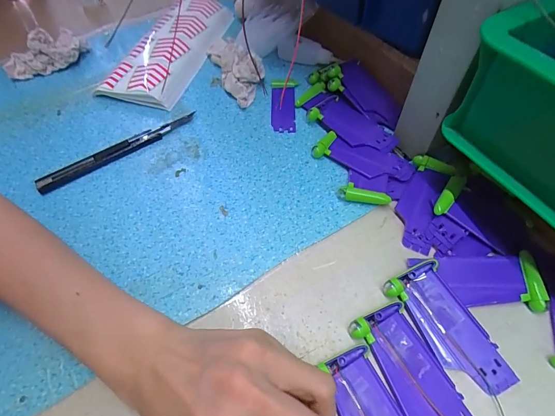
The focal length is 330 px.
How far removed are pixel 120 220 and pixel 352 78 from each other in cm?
26.9

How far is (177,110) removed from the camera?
361 millimetres

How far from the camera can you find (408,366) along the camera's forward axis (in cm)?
21.8

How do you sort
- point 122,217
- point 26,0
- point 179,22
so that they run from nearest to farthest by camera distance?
point 122,217
point 179,22
point 26,0

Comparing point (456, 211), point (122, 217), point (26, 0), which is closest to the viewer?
point (456, 211)

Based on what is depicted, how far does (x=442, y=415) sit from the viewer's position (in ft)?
0.664

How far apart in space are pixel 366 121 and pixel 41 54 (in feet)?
1.272

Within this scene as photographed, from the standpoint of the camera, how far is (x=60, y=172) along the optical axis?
31.5cm

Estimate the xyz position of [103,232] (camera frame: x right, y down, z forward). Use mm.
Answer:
(-151, 21, 284)

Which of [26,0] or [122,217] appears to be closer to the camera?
[122,217]

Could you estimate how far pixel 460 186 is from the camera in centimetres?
27.1

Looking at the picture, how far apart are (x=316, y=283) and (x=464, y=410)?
0.392 feet

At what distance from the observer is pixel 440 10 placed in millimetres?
230

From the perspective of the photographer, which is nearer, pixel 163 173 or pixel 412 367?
pixel 412 367

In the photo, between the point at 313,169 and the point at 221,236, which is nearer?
the point at 221,236

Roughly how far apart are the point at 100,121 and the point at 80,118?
2.2 centimetres

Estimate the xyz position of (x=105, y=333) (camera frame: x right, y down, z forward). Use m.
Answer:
(-0.103, 0.075, 0.197)

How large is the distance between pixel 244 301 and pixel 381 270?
0.110 metres

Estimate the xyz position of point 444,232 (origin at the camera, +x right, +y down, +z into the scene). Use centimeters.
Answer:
(13.3, 1.9, 26.3)

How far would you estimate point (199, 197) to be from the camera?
30.0 cm

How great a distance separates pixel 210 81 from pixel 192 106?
0.046 meters

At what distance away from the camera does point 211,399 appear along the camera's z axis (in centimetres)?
15.9

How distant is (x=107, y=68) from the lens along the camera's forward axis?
41.1cm
